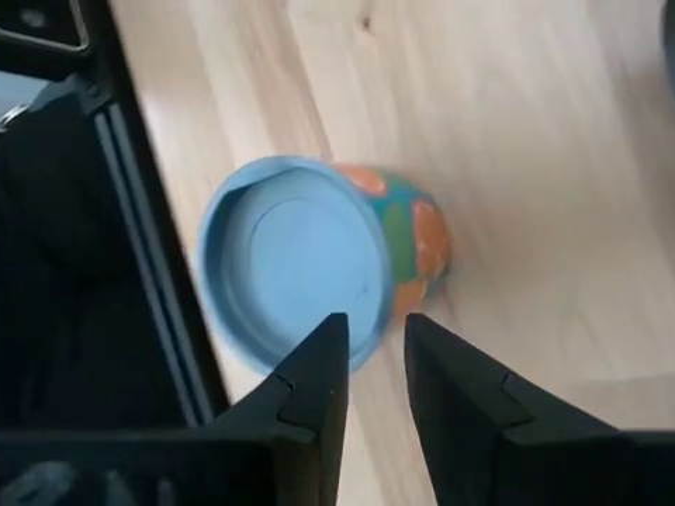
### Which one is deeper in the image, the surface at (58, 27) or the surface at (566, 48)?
The surface at (58, 27)

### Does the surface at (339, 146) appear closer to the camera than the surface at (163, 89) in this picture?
Yep

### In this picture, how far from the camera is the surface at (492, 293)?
6.2 in

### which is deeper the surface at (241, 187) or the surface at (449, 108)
The surface at (449, 108)

